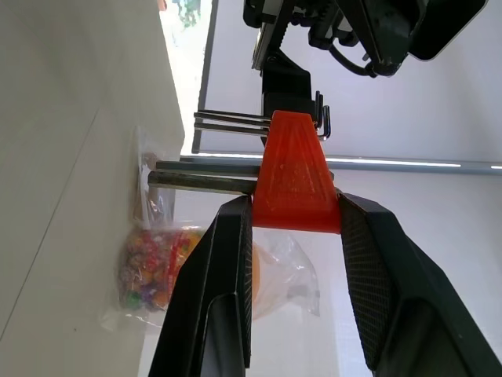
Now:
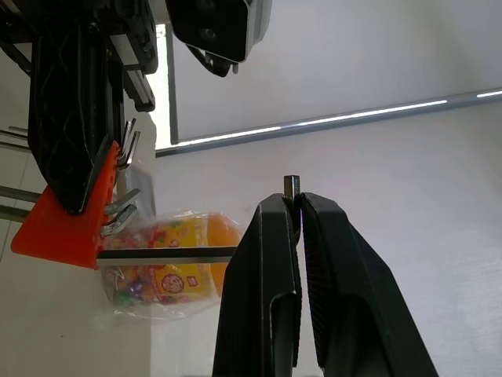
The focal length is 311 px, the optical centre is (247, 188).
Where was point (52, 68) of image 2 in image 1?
moved
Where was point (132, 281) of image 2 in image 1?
[146, 284]
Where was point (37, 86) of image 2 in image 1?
moved
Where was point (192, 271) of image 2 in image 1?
hidden
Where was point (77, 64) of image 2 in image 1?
moved
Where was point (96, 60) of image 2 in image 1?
moved
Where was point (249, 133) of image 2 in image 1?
hidden
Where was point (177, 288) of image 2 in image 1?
hidden
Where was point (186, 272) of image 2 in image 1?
hidden
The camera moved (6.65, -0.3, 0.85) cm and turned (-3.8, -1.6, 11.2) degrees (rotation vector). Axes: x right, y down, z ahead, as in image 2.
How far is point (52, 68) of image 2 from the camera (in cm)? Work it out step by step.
Same point in image 1: it moved, so can't triangulate
Depth by eye: about 10.5 cm
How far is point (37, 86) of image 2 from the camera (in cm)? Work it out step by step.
Same point in image 1: it moved, so can't triangulate
Depth by eye: about 10.4 cm
